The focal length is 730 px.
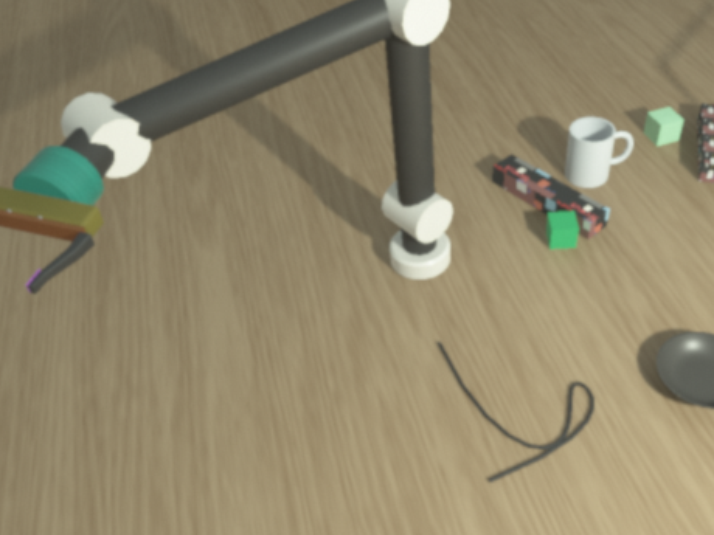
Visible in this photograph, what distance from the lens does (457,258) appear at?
3.682ft

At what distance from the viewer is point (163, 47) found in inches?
67.42

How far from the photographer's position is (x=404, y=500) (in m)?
0.85

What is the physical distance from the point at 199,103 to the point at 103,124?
4.08 inches

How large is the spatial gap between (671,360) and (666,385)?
5.7 cm

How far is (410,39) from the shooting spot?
0.82 meters

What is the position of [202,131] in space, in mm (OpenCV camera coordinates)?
(-300, -266, 1449)

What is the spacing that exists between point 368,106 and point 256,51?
651 mm

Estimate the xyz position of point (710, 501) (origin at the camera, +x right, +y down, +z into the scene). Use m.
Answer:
(0.400, 0.266, 0.801)

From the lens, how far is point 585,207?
3.670 ft

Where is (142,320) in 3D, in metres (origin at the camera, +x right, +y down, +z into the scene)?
(-0.318, 0.079, 1.104)

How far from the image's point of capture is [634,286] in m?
1.04

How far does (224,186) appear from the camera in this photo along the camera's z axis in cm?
131.4

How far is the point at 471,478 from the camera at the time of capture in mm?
858

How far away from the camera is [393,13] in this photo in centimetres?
81.1

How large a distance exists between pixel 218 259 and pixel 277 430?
348 millimetres

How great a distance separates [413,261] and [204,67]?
0.42 metres
